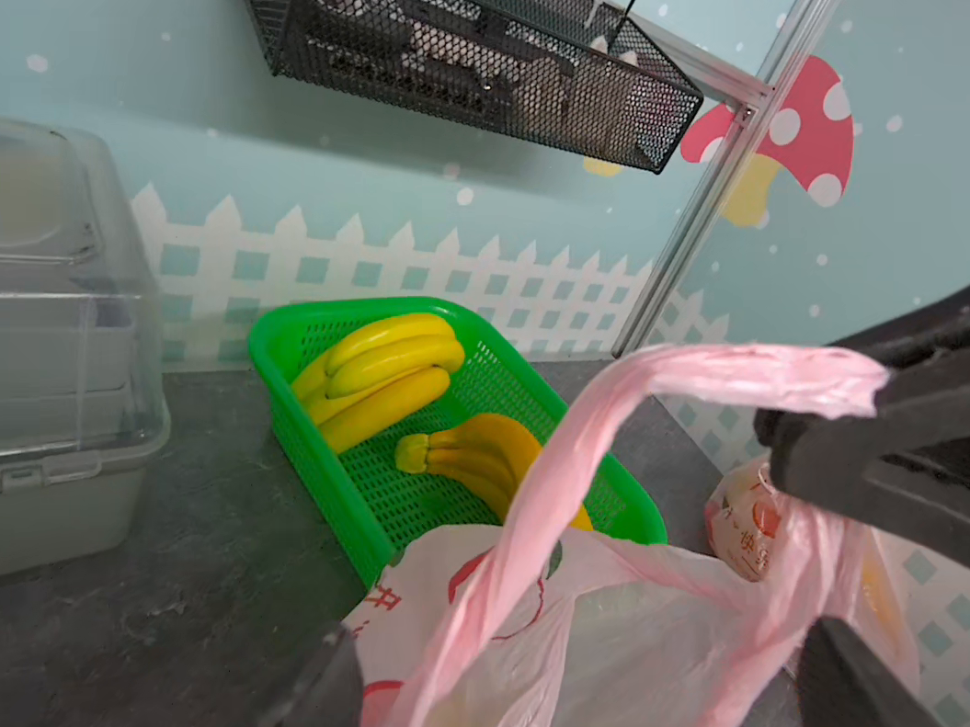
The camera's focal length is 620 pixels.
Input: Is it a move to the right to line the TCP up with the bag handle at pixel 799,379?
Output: yes
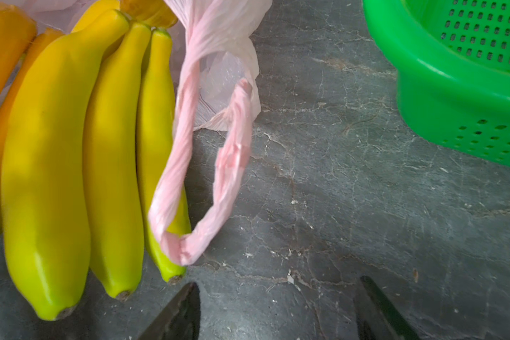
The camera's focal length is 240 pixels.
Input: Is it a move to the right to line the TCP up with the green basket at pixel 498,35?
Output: yes
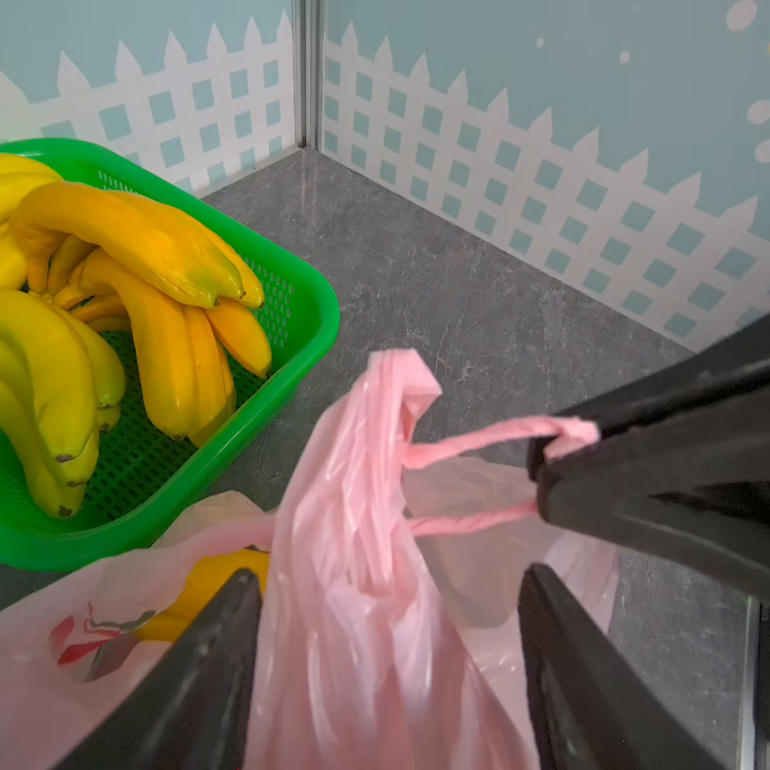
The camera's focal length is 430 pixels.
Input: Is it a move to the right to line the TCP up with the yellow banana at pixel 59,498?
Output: no
